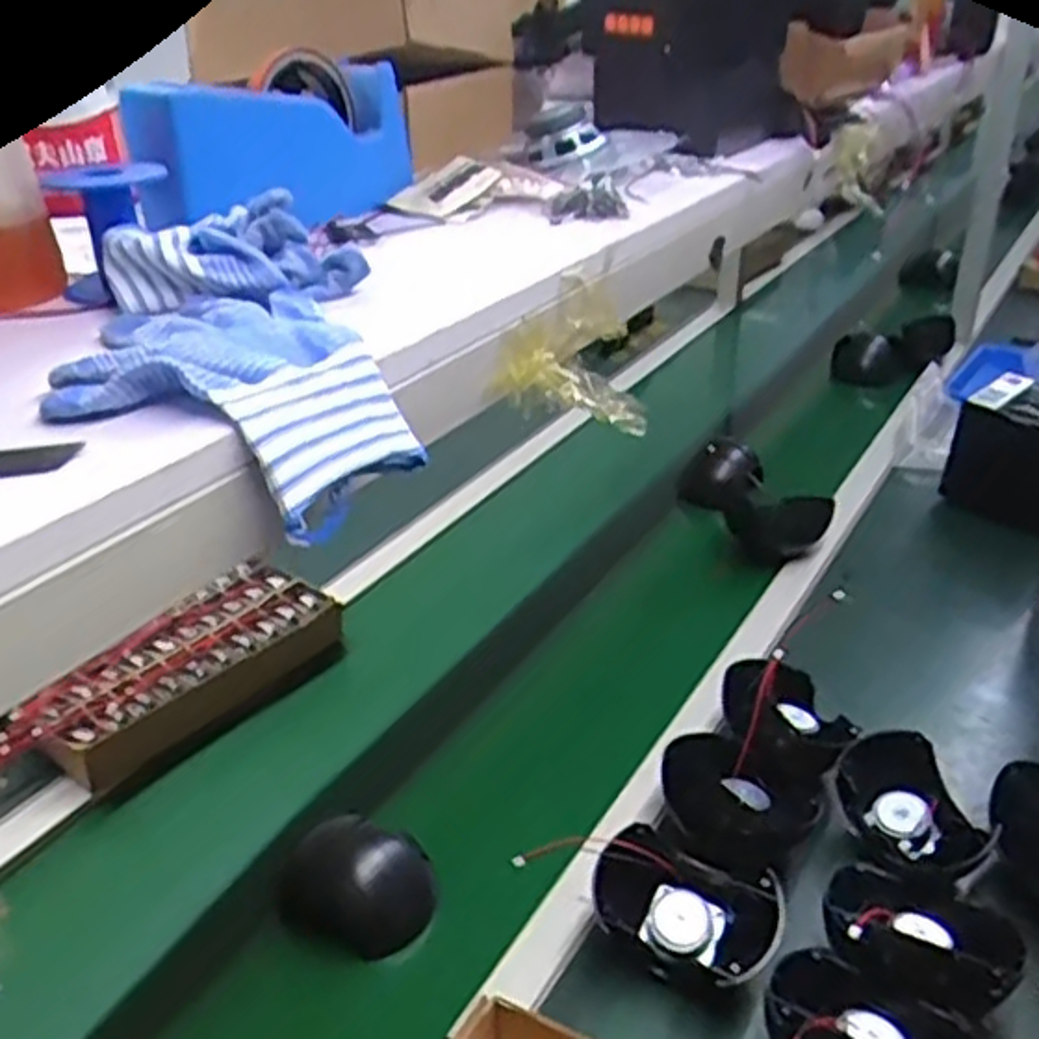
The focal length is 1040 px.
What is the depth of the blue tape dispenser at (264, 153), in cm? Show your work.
Opposite edges: (129, 155), (407, 129)
True size ≈ 18.3 cm
Size in pixels = sqrt((407 - 129)^2 + (155 - 129)^2) = 279 px
Depth = focal length * true size / size in pixels = 1040 * 18.3 / 279 = 68.2 cm
